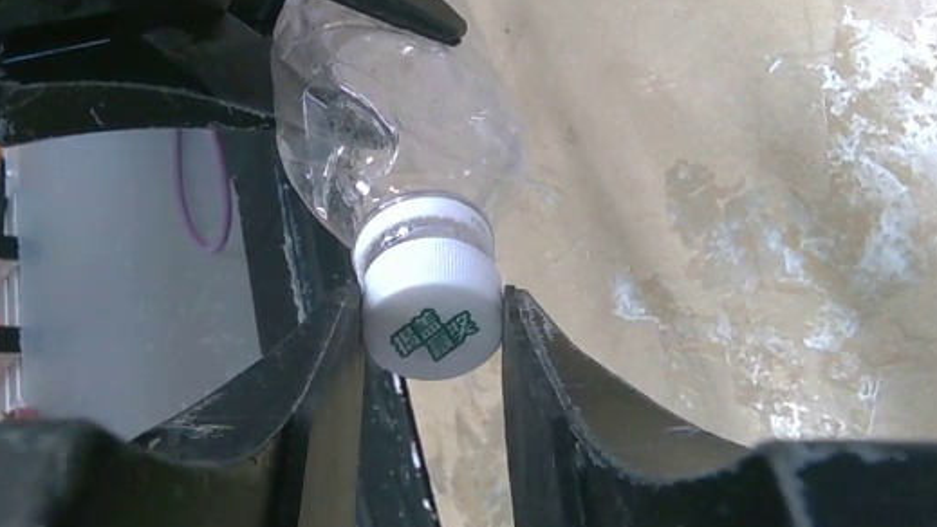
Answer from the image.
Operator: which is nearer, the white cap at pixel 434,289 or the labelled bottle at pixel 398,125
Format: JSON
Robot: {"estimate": "white cap"}
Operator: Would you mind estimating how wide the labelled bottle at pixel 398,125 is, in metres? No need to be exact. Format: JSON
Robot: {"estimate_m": 0.06}
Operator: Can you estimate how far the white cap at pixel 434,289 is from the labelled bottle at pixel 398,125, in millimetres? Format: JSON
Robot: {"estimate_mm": 56}
